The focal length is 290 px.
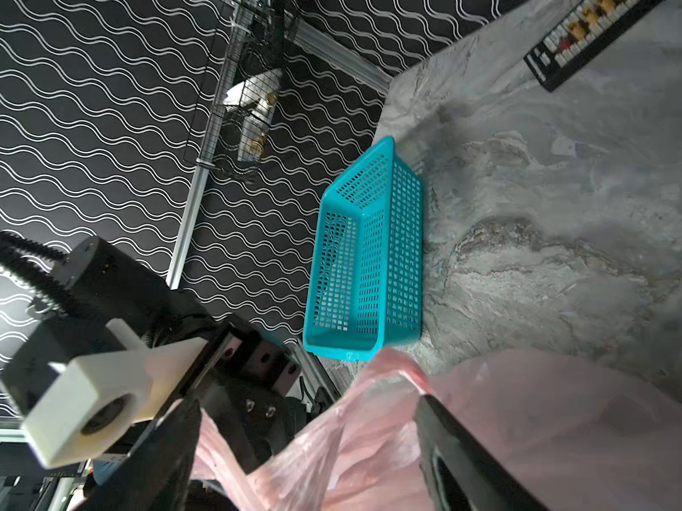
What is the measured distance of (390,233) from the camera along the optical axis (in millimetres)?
441

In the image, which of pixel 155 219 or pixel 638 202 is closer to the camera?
pixel 638 202

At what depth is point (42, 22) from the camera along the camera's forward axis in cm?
46.3

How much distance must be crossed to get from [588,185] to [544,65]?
0.583 ft

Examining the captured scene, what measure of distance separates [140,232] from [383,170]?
1.792 ft

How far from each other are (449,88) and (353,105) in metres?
0.31

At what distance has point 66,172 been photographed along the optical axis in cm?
51.9

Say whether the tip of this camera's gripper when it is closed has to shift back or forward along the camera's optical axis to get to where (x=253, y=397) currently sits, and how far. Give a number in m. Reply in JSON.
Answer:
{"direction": "forward", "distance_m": 0.083}

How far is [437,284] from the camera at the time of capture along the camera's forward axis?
0.47 metres

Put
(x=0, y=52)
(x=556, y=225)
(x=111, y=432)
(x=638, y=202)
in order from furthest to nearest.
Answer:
(x=0, y=52) → (x=556, y=225) → (x=638, y=202) → (x=111, y=432)

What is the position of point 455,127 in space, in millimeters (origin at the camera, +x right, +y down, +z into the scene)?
(196, -209, 518)

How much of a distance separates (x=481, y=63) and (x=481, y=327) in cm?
40.4

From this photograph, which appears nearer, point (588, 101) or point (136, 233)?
point (588, 101)

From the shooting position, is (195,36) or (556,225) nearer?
(556,225)

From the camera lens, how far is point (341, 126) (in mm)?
787

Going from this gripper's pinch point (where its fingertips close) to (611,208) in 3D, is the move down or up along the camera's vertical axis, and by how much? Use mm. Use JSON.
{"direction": "up", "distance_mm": 92}

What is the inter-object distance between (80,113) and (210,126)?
0.25 m

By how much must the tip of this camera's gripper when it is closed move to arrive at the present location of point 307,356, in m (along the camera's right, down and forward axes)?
(-0.089, 0.211, 0.699)

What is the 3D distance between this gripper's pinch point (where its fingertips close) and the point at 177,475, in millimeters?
42

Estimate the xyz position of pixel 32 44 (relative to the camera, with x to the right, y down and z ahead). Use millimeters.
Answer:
(-569, -364, 461)

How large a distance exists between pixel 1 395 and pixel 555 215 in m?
1.02

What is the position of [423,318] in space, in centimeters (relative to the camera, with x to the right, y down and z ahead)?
(13.0, 9.4, 47.9)

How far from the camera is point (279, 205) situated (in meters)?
0.75

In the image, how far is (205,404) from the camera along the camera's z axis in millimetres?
167

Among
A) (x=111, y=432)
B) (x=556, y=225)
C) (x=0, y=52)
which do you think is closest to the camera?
(x=111, y=432)

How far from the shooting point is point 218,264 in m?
0.71

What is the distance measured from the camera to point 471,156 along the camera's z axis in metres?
0.47
